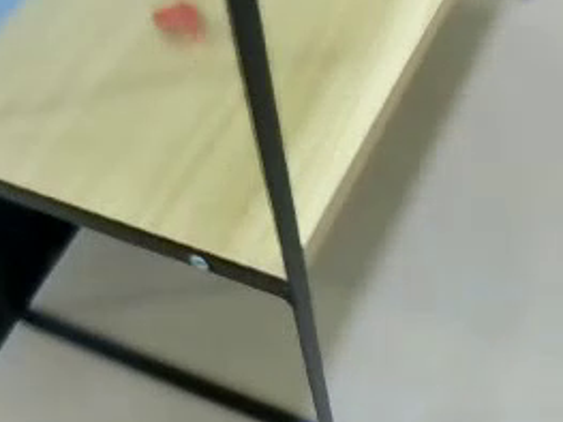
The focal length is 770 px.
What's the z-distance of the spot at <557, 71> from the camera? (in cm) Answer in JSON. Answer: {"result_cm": 53.7}
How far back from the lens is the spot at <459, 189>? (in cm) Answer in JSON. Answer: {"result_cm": 48.3}
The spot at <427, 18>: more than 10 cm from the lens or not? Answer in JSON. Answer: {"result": true}
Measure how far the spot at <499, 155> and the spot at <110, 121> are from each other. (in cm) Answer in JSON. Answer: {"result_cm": 27.5}
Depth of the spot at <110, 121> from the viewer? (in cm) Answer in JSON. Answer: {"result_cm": 32.5}
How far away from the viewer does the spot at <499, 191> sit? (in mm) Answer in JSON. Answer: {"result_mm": 478}
